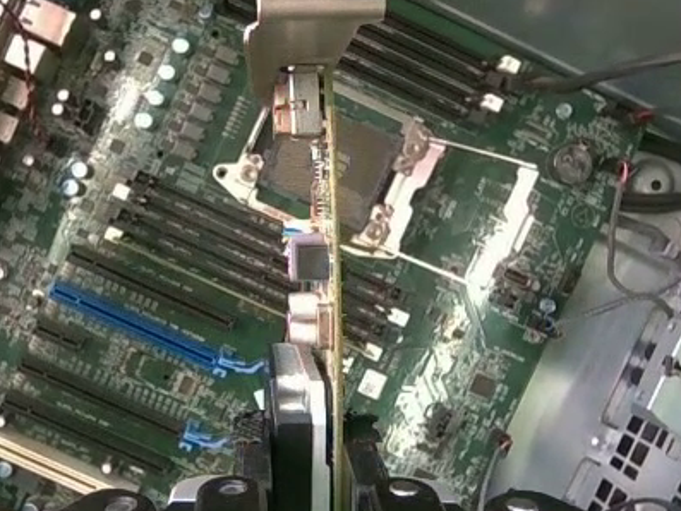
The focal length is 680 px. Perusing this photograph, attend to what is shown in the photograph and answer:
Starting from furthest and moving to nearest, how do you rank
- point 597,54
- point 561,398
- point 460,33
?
1. point 561,398
2. point 460,33
3. point 597,54

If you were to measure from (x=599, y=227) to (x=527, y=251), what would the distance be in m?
0.040

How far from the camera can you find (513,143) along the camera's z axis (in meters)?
0.356

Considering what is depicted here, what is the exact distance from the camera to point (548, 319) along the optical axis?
35.9 centimetres

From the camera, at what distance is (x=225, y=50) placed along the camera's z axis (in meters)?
0.332

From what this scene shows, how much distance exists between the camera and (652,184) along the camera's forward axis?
0.384 m

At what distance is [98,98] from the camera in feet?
1.066

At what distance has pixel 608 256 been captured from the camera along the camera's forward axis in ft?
1.136

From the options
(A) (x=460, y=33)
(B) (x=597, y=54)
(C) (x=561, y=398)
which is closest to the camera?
(B) (x=597, y=54)

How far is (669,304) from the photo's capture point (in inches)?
14.96

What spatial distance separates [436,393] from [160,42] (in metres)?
0.228

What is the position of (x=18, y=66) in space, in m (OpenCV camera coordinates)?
(-0.150, -0.088, 0.297)

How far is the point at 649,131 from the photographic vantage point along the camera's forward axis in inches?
14.70

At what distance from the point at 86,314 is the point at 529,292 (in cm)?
22.6

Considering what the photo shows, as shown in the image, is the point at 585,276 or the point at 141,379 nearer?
the point at 141,379

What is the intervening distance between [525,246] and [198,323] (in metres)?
0.172

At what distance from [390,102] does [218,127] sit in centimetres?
8.8

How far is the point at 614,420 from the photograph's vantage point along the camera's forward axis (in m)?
0.385

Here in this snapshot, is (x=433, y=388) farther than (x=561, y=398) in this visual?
No

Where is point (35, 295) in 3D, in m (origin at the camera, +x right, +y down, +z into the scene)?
(-0.154, 0.021, 0.327)

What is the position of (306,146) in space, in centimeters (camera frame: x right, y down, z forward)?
(-1.8, -5.5, 33.9)

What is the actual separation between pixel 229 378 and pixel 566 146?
0.210m
